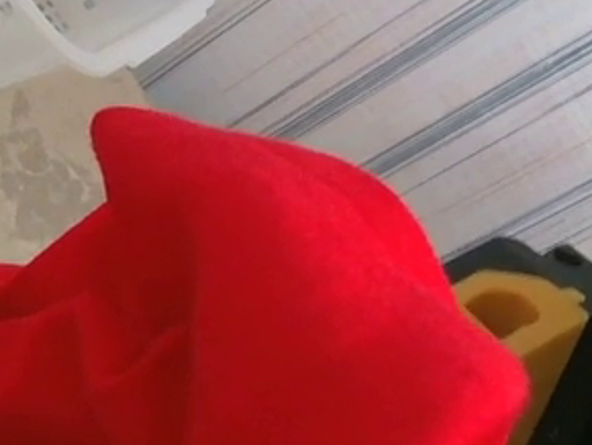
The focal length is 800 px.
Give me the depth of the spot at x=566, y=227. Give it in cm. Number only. 71.7
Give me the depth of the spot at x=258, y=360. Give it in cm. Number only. 6.7
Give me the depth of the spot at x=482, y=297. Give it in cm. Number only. 13.9
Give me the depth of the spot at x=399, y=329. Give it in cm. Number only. 6.8
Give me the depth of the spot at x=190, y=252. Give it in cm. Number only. 8.2
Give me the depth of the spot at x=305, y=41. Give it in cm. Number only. 69.7
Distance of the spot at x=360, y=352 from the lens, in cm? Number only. 6.6
